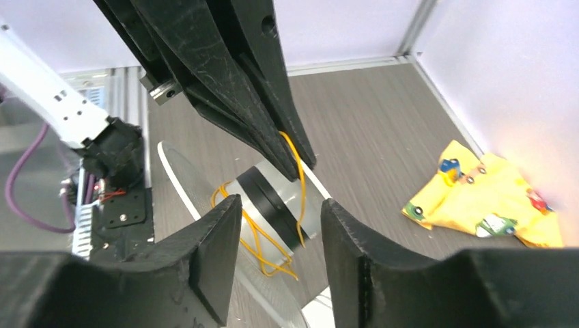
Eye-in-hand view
How far must I push the gripper forward so the fingertips line up with the spool seen at 270,194?
A) 0.004 m
B) 0.009 m
C) 0.037 m
D) 0.018 m
C) 0.037 m
